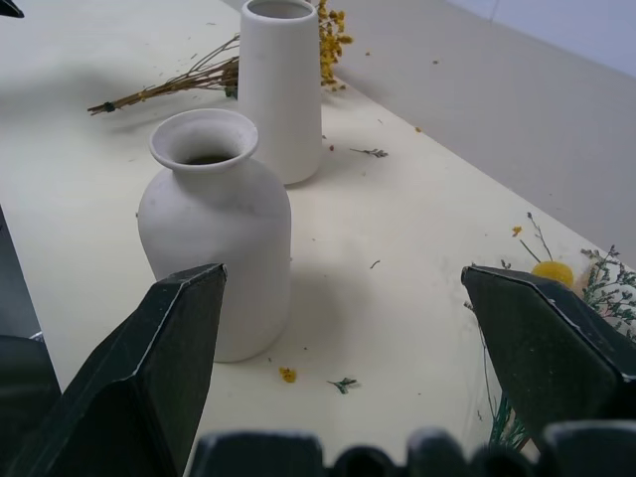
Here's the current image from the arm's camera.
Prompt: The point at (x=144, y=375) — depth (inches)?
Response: It's roughly 2.3 in from the lens.

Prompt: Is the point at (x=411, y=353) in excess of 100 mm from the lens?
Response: Yep.

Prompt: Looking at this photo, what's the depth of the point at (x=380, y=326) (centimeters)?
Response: Estimated at 27.8 cm.

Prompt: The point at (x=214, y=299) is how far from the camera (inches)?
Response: 3.7 in or so.

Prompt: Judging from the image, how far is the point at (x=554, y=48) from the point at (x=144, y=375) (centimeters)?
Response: Around 80.7 cm.

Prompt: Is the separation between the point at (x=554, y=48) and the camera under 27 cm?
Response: Nope.

